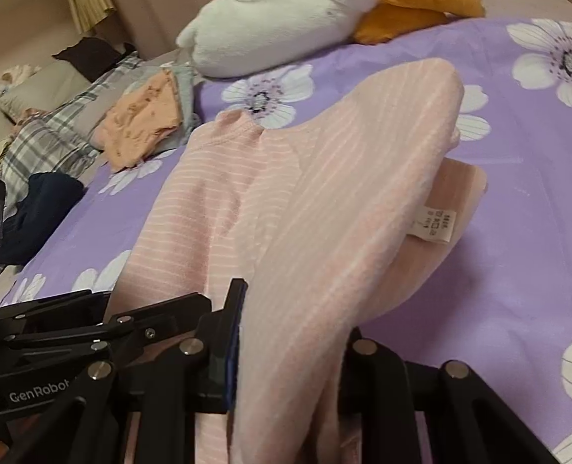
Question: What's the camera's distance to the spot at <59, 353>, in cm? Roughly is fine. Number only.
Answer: 9

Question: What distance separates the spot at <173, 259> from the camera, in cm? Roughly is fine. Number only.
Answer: 16

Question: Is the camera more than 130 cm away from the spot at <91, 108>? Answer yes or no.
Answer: No

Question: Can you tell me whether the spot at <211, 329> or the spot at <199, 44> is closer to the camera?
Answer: spot at <211, 329>

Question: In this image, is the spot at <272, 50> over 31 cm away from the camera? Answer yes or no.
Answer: Yes

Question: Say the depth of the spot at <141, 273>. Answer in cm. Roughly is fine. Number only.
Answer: 16

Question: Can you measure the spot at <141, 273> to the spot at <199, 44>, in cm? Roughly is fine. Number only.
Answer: 58

